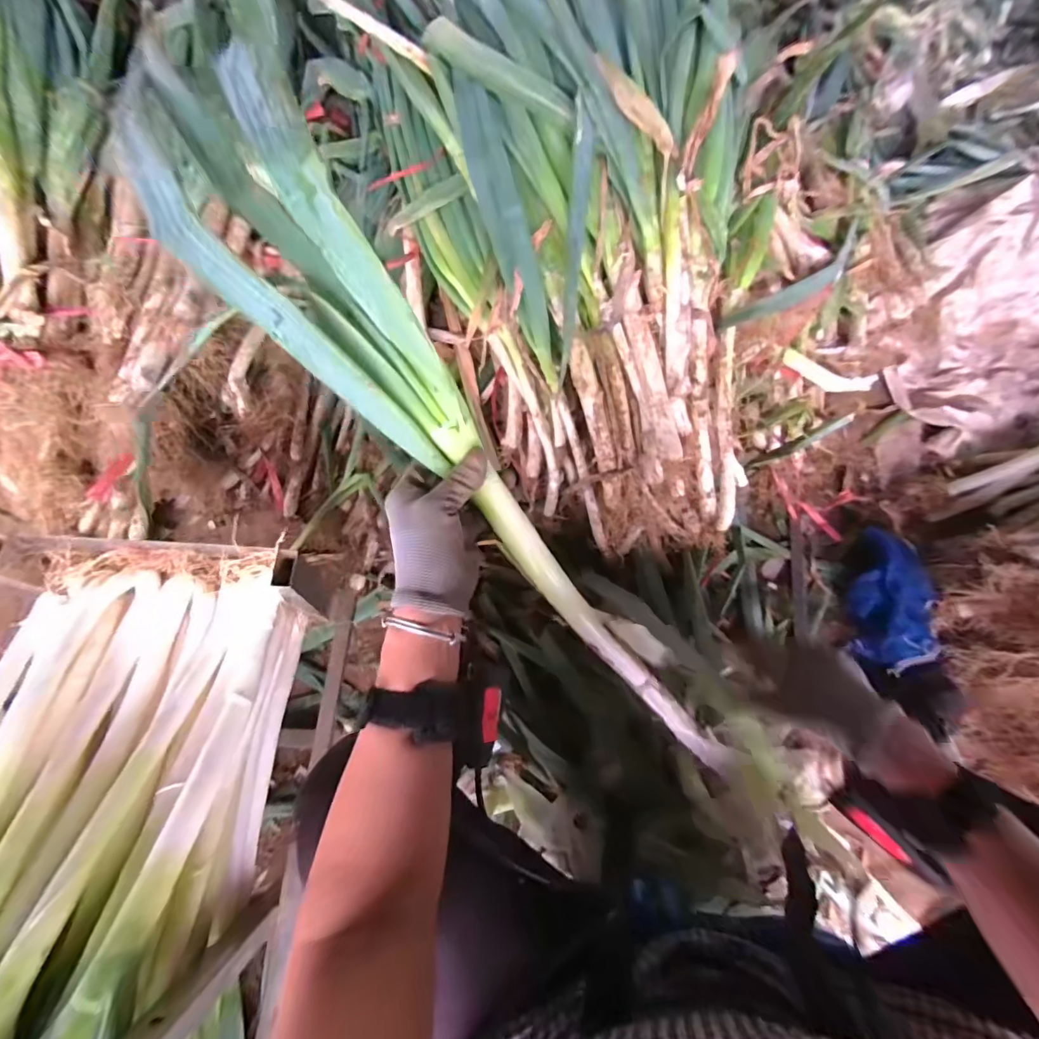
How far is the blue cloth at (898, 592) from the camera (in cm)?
74.9
